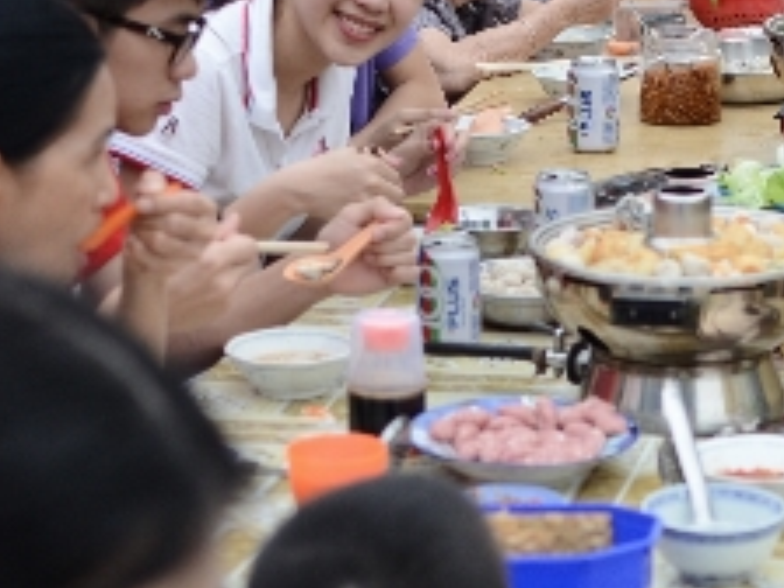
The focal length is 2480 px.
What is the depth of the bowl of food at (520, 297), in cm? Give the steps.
Endpoints: (516, 256), (516, 328)
Actual size ≈ 10.5 cm
Apparent size = 328 - 256 = 72 px
Distance = focal length × actual size / apparent size = 2480 × 10.5 / 72 = 361.7 cm
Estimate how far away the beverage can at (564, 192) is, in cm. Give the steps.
Endpoints: (534, 196), (594, 196)
Actual size ≈ 9.5 cm
Apparent size = 594 - 534 = 60 px
Distance = focal length × actual size / apparent size = 2480 × 9.5 / 60 = 392.7 cm
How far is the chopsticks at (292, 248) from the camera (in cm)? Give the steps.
Endpoints: (256, 247), (328, 247)
Actual size ≈ 9.5 cm
Apparent size = 328 - 256 = 72 px
Distance = focal length × actual size / apparent size = 2480 × 9.5 / 72 = 327.2 cm
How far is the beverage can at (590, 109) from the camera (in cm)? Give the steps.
Endpoints: (594, 56), (593, 152)
Actual size ≈ 18.4 cm
Apparent size = √((594 - 593)² + (152 - 56)²) = 96 px
Distance = focal length × actual size / apparent size = 2480 × 18.4 / 96 = 475.3 cm
